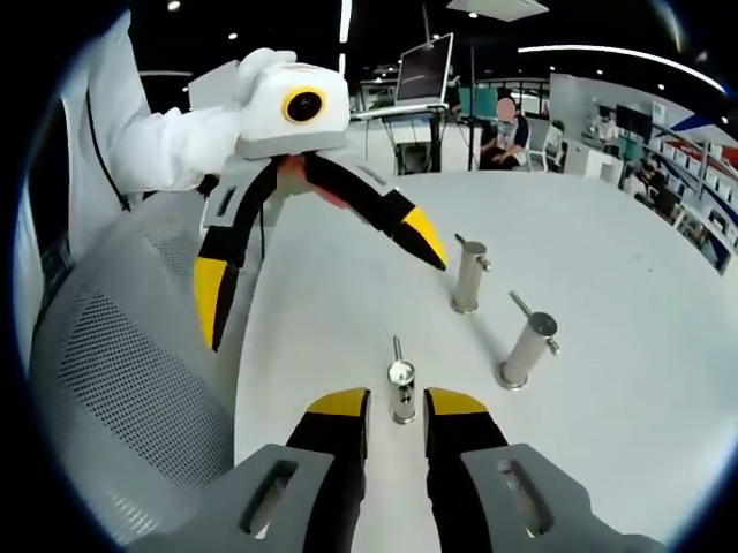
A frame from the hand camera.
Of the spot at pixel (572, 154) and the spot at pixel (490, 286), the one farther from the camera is the spot at pixel (572, 154).
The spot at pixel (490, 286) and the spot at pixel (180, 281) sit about 324 mm from each other.
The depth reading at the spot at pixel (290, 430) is 142 mm.
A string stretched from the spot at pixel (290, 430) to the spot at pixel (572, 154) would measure 3579 mm.
